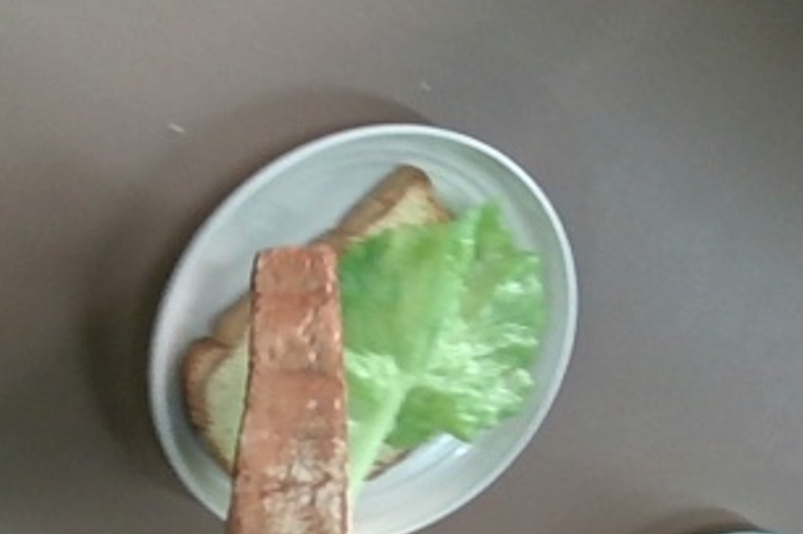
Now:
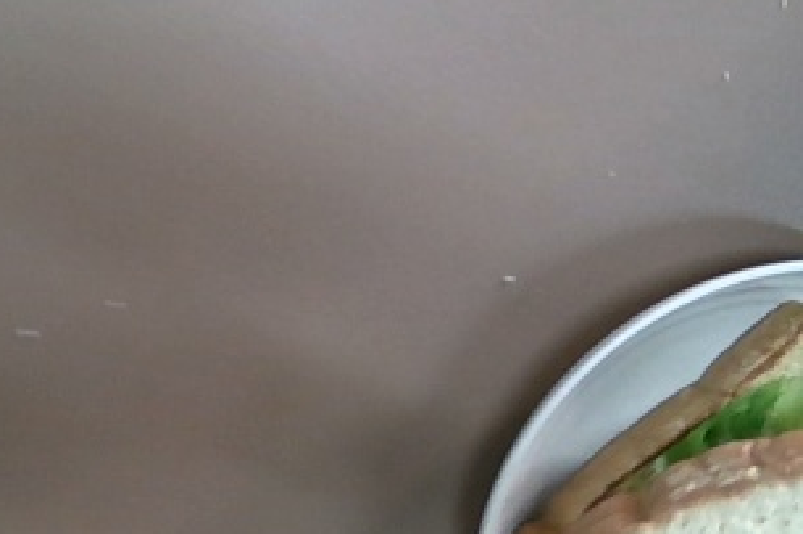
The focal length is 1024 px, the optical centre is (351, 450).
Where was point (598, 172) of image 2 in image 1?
[246, 42]
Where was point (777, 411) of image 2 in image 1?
[391, 249]
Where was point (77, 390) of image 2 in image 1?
out of view
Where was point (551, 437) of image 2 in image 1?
[214, 266]
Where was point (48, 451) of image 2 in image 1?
out of view
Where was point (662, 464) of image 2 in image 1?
hidden
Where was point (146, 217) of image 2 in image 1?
out of view
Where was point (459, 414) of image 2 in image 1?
[137, 243]
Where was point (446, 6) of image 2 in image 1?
out of view
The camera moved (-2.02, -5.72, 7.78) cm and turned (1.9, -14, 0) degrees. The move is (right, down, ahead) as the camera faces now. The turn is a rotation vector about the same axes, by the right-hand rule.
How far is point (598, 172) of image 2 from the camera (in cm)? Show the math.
In image 1: (246, 42)
Lens distortion: small
With the camera's turn undone = (246, 42) rotated by (-1.9, 14, 0) degrees = (497, 79)
Disparity in x = 497 - 598 = -101 px
Pixels from centre = 497 - 351 = 146 px
Depth = (focal length × move right - pixels from centre × move ahead) / disparity = (1024 × (-2.02) - 146 × 7.78) / (-101) = (-2068.48 - 1135.88) / (-101) = -3204.36 / (-101) = 31.7 cm
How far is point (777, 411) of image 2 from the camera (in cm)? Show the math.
In image 1: (391, 249)
Lens distortion: small
With the camera's turn undone = (391, 249) rotated by (-1.9, 14, 0) degrees = (648, 277)
Disparity in y = 277 - 411 = -134 px
Pixels from centre = 277 - 450 = -173 px
Depth = (focal length × move down - pixels from centre × move ahead) / disparity = (1024 × (-5.72) - (-173) × 7.78) / (-134) = (-5857.28 - (-1345.94)) / (-134) = -4511.34 / (-134) = 33.7 cm
